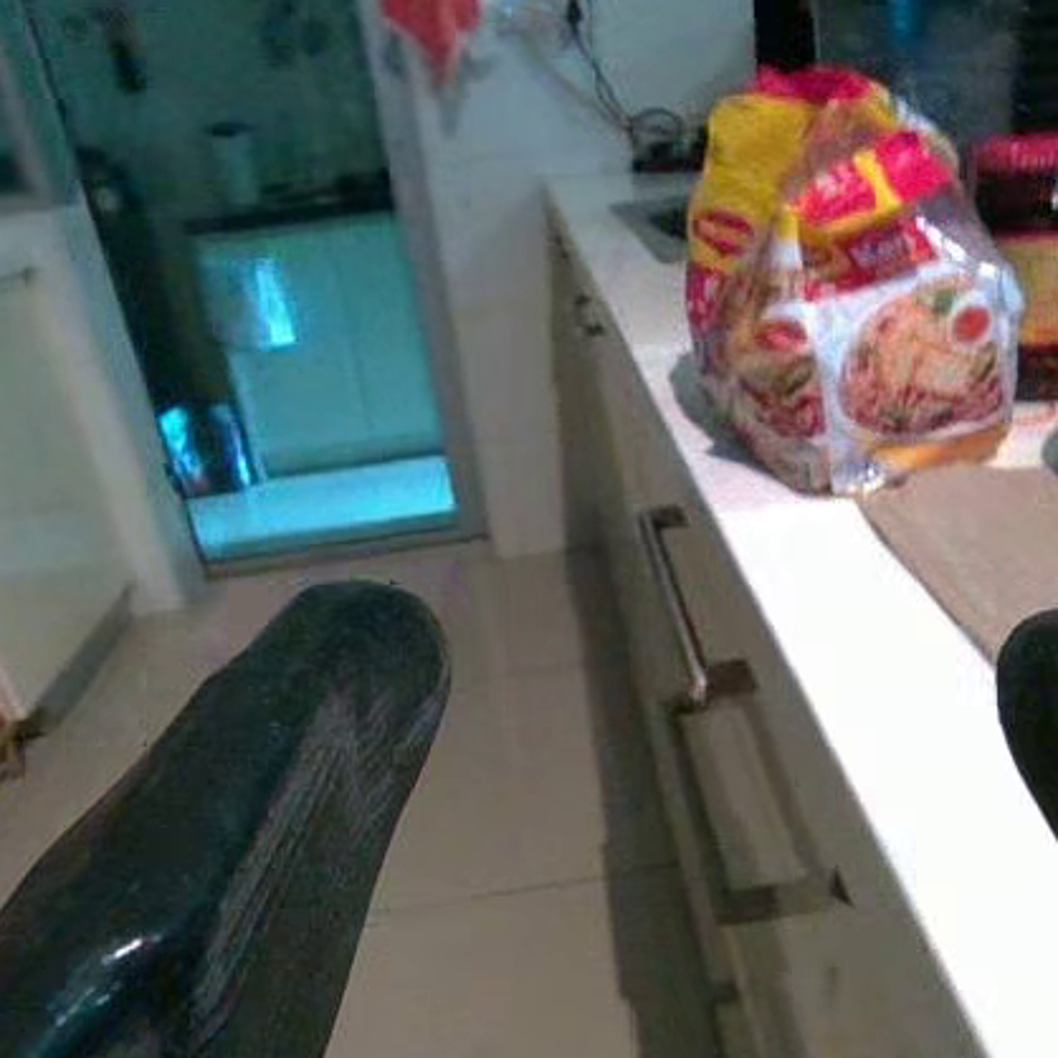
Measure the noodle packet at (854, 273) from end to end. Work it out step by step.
True size ~ 15.0 cm
Opposite edges: (854, 74), (854, 492)
Apparent size = 492 - 74 = 418 px
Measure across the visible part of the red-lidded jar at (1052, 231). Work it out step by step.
True size ~ 10.9 cm
Opposite edges: (1052, 132), (1052, 398)
Apparent size = 398 - 132 = 266 px
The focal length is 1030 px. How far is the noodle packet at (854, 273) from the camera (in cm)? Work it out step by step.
Distance from the camera = focal length * true size / apparent size = 1030 * 15.0 / 418 = 37.0 cm
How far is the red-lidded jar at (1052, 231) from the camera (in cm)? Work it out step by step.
Distance from the camera = focal length * true size / apparent size = 1030 * 10.9 / 266 = 42.2 cm
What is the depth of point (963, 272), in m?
0.375
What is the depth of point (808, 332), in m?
0.355
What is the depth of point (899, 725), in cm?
25.2
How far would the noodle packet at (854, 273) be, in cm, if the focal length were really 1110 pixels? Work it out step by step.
Distance from the camera = focal length * true size / apparent size = 1110 * 15.0 / 418 = 39.8 cm
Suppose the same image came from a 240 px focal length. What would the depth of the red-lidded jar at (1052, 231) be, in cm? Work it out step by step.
Distance from the camera = focal length * true size / apparent size = 240 * 10.9 / 266 = 9.8 cm
